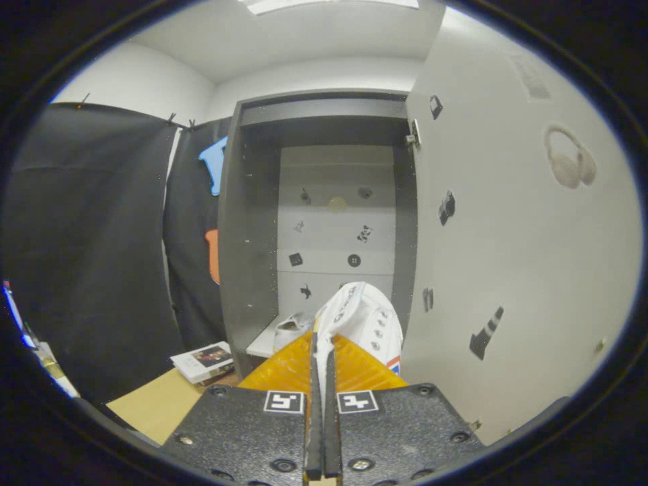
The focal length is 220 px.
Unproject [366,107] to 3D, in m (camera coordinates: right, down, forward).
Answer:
(0.085, -0.303, 0.348)

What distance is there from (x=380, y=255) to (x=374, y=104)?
1.484 feet

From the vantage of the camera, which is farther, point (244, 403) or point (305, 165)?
point (305, 165)

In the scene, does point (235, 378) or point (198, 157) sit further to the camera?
point (198, 157)

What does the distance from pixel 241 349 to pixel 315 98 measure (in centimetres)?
63.2

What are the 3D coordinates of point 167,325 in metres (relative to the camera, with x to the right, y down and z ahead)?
(-0.817, 0.488, 0.866)

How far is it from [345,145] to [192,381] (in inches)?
39.07

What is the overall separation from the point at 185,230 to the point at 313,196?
694mm

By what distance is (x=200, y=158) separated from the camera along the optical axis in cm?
94.4

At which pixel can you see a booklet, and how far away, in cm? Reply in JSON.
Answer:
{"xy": [204, 362], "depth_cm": 57.9}

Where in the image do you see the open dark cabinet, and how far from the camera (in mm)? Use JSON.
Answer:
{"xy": [247, 223], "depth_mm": 466}

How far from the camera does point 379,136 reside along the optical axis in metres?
0.503

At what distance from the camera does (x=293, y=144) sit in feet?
2.020

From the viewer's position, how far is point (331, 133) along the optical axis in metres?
0.490

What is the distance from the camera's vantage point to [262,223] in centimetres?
54.8

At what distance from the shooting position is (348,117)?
0.370 m

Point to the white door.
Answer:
(520, 270)

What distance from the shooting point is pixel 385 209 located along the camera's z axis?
2.040 feet

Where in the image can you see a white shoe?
(362, 318)

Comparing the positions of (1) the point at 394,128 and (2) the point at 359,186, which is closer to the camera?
(1) the point at 394,128

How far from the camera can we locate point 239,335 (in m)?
0.410
